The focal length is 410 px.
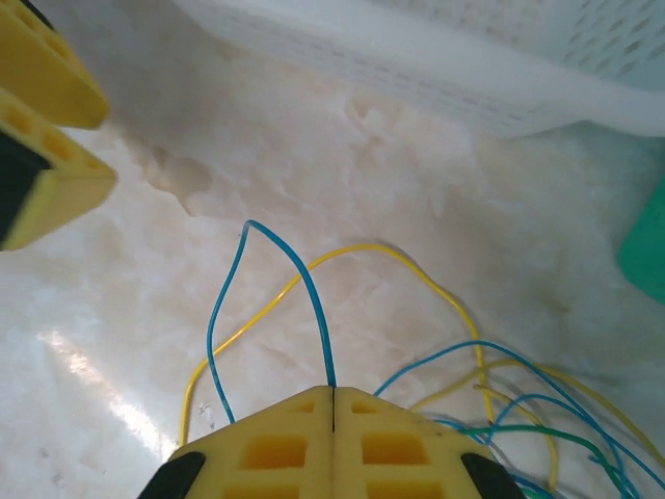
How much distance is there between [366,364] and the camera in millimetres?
212

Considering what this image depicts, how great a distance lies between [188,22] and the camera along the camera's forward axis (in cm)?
23.9

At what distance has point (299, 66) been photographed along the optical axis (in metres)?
0.235

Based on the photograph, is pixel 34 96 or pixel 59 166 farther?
pixel 34 96

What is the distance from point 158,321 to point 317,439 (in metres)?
0.172

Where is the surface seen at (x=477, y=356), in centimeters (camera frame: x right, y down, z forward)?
(7.6, 5.3, 21.3)

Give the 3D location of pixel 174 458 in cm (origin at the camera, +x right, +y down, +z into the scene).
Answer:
(-2.5, 3.2, 6.3)

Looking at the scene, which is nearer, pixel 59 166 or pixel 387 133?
pixel 59 166

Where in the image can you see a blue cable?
[312,297]

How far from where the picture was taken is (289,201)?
0.224 metres

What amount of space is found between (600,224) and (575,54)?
8.9 centimetres

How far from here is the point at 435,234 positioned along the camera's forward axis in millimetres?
222

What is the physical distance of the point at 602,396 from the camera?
0.210 m

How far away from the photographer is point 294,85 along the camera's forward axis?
0.234m

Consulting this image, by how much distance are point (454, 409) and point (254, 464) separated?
0.164 m

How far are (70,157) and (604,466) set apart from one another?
26.7 centimetres

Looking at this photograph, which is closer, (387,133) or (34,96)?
(34,96)

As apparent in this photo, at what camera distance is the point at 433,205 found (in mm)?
224
